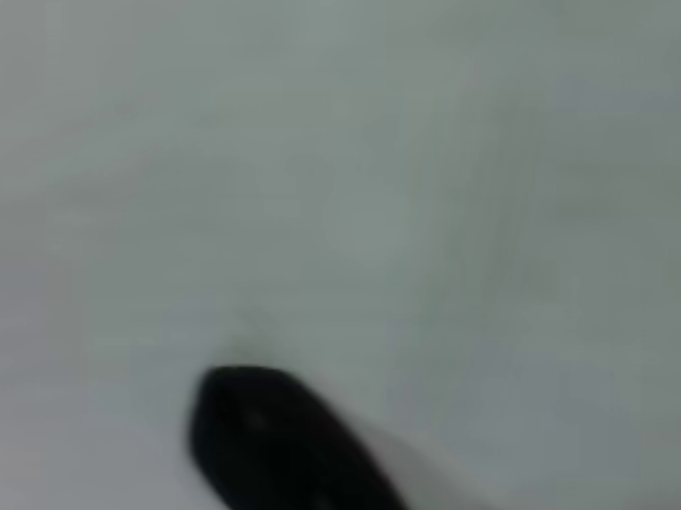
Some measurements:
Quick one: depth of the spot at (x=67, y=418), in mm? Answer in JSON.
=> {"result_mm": 232}
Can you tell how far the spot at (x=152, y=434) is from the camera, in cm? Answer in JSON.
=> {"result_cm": 23.1}
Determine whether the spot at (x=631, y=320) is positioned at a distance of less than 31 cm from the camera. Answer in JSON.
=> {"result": true}
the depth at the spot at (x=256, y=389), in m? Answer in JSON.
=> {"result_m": 0.228}
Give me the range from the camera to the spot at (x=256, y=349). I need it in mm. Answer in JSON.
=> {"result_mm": 230}
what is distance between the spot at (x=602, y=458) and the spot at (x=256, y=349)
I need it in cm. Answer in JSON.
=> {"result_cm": 5.1}
